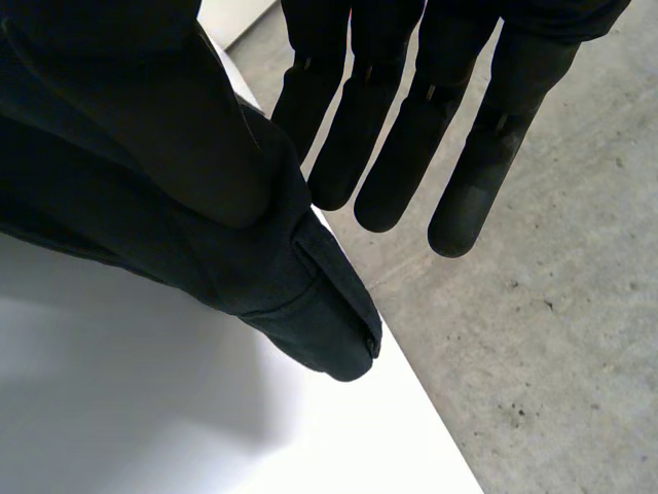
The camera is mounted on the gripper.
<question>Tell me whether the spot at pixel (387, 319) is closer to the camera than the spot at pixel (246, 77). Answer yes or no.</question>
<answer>Yes.</answer>
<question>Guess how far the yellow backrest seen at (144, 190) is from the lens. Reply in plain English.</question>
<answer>There isn't a yellow backrest in this view.</answer>
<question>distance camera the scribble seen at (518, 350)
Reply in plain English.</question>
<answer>I can't tell, because I don't see any scribble.</answer>
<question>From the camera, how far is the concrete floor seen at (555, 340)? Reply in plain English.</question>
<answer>Close to 424 mm.</answer>
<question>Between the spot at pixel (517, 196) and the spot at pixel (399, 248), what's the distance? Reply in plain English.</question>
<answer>About 155 mm apart.</answer>
